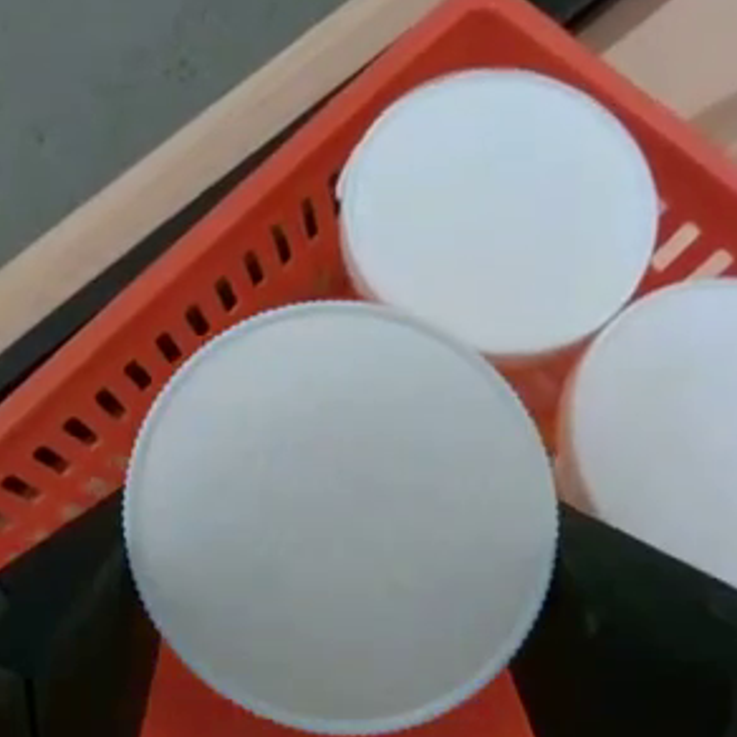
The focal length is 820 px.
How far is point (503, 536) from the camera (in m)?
0.080
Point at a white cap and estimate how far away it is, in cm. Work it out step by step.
Pixel: (339, 495)
Edge pixels: (144, 421), (534, 617)
Apparent size = √((534 - 144)² + (617 - 421)²) = 436 px
True size ≈ 4.3 cm
Depth = focal length × true size / apparent size = 820 × 4.3 / 436 = 8.1 cm
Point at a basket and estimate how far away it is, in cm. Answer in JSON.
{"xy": [36, 465], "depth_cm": 13.4}
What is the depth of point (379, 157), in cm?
11.6
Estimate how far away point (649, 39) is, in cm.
19.4
